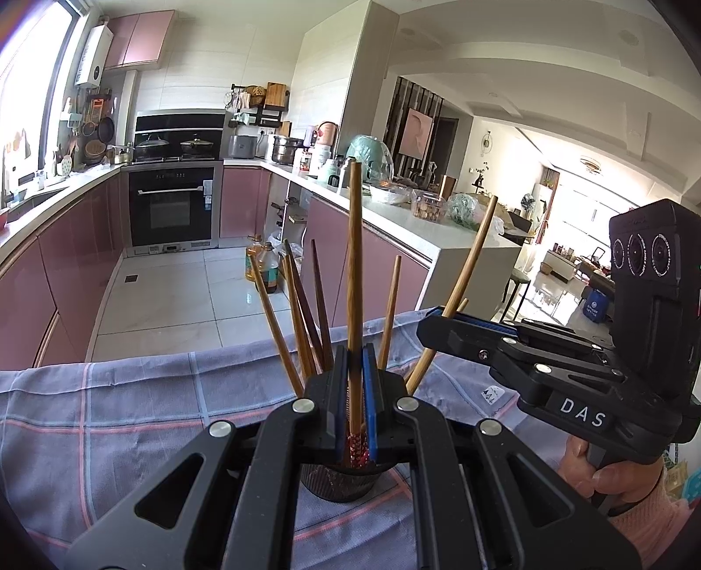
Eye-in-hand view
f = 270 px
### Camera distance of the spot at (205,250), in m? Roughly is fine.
roughly 2.13 meters

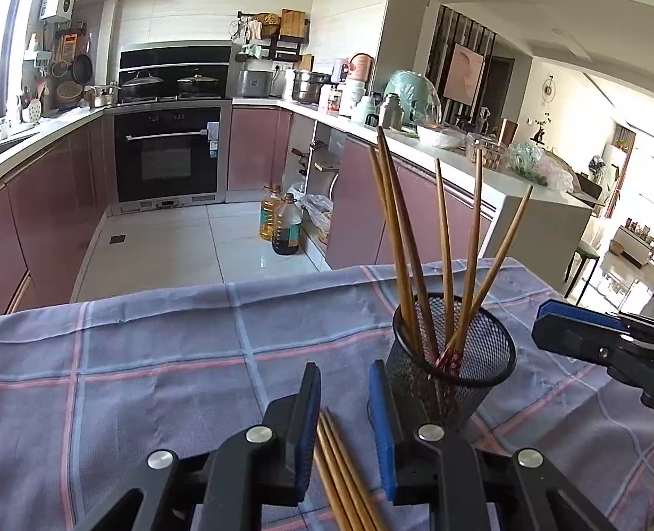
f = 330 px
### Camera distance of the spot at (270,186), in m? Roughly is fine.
roughly 2.44 meters

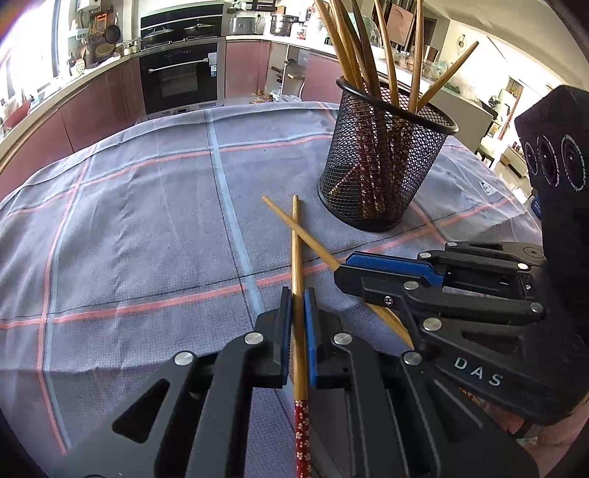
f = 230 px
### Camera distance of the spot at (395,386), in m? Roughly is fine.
roughly 0.06 meters

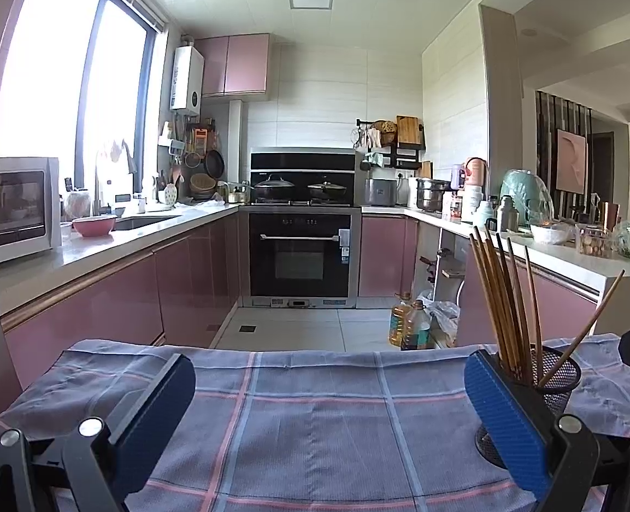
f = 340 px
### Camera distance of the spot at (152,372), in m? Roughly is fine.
roughly 0.37 meters

